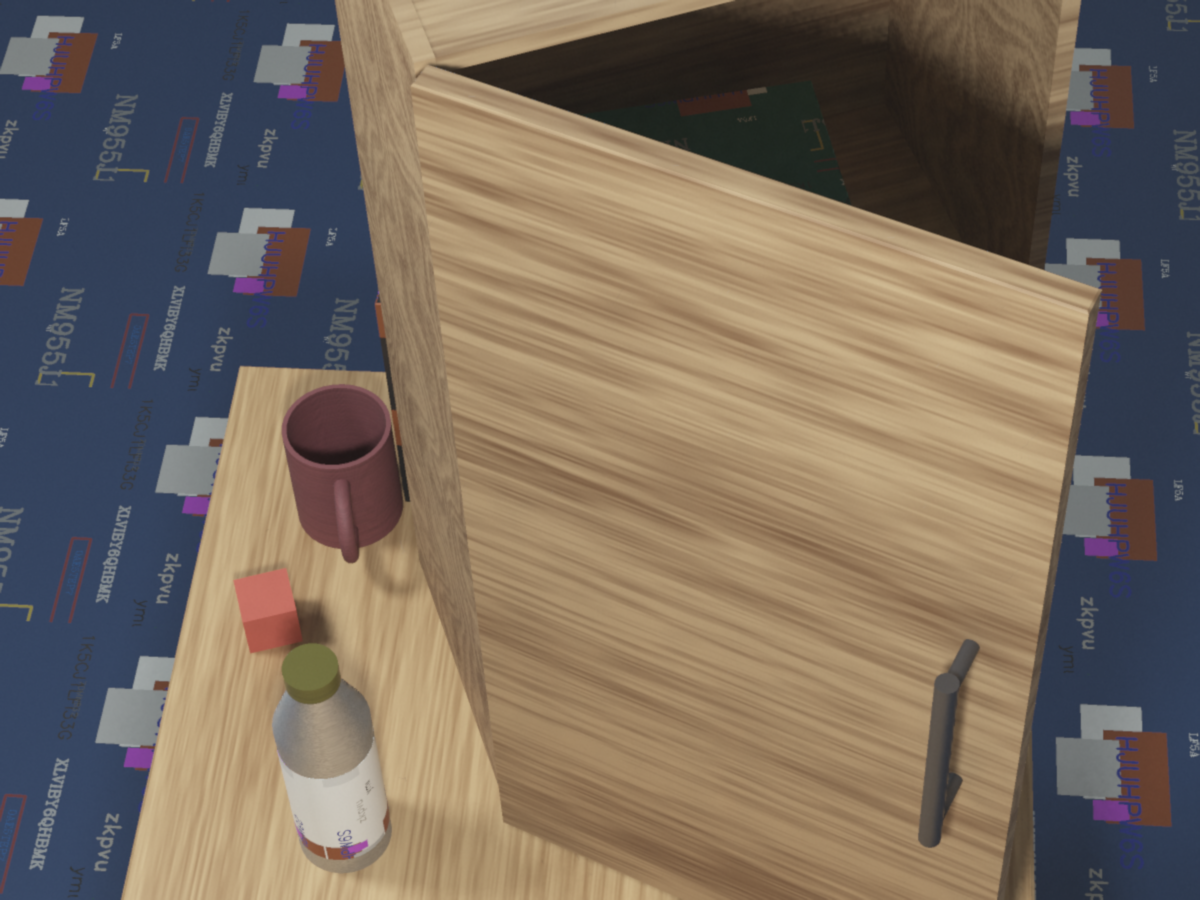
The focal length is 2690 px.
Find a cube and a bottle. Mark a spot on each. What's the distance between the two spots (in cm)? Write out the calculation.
Cube: pixel (268, 610), depth ≈ 160.5 cm
Bottle: pixel (330, 763), depth ≈ 143.9 cm
Difference in the image plane ≈ 9.0 cm
Depth difference = 160.5 - 143.9 = 16.6 cm
Total distance = sqrt(difference in the image plane^2 + depth difference^2) = sqrt(9.0^2 + 16.6^2) = 18.9 cm
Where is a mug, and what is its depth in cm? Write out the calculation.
Position in the image: (348, 490)
Edges: (328, 386), (360, 547)
Span in the image = sqrt((360 - 328)^2 + (547 - 386)^2) = 164 px
Real span ≈ 10.1 cm
Depth = focal length * real span / span in the image = 2690 * 10.1 / 164 = 165.7 cm
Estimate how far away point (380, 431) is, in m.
1.67
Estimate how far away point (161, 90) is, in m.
2.96
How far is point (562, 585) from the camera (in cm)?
132.1
